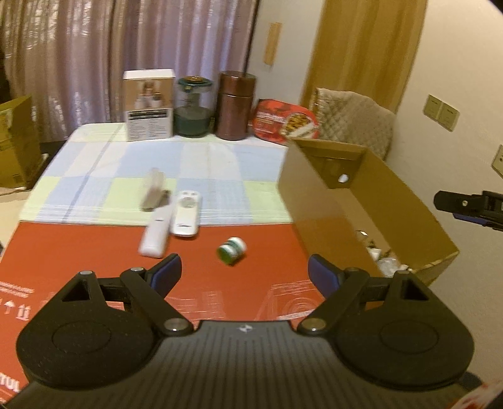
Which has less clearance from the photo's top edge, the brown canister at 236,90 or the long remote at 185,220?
The brown canister
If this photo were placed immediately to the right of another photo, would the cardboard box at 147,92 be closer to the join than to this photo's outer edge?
Yes
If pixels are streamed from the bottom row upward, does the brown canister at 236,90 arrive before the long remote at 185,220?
No
